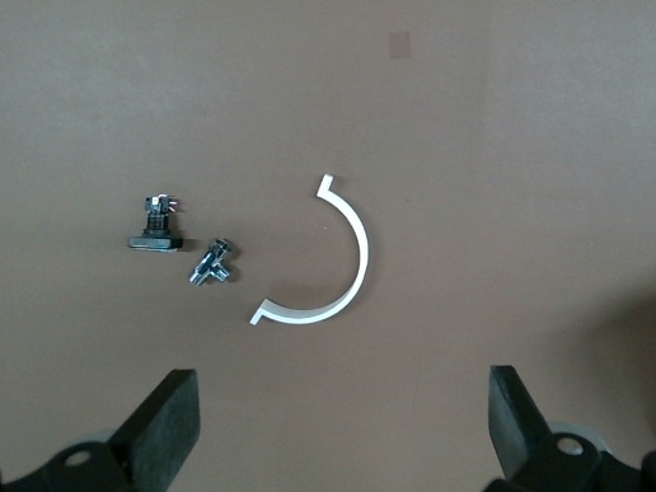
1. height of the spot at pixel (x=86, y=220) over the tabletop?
0.0 inches
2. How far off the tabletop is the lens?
22.1 inches
